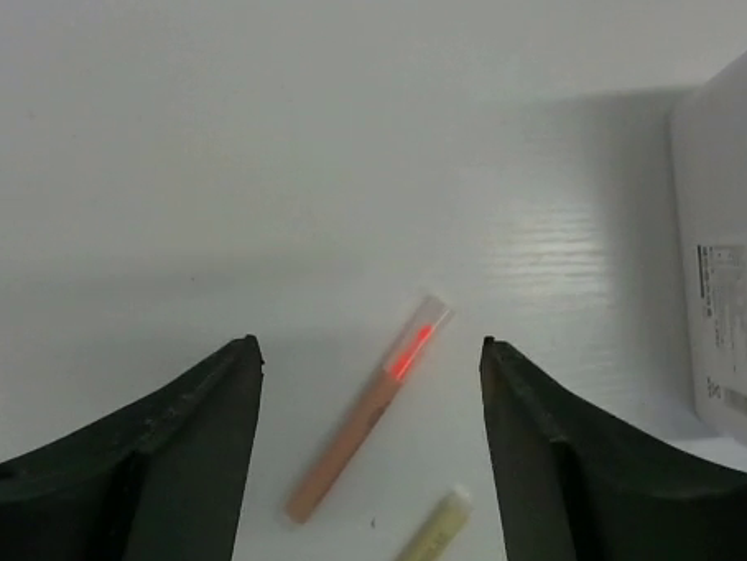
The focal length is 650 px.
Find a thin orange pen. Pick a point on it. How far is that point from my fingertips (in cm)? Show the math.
Where the fingertips would meet: at (368, 354), depth ≈ 14.9 cm
Thin orange pen: at (430, 318), depth ≈ 28.1 cm
Forward = object depth - fingertip depth = 28.1 - 14.9 = 13.2 cm
Right of the fingertips ≈ 2.1 cm
Down from the fingertips ≈ 0.1 cm
Straight-line distance = √(forward² + right² + down²) = √(13.2² + 2.1² + 0.1²) = 13.4 cm
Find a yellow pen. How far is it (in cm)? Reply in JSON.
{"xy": [445, 523], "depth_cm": 27.9}
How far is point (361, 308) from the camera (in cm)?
28.2
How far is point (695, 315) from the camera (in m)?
0.27
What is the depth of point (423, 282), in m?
0.28
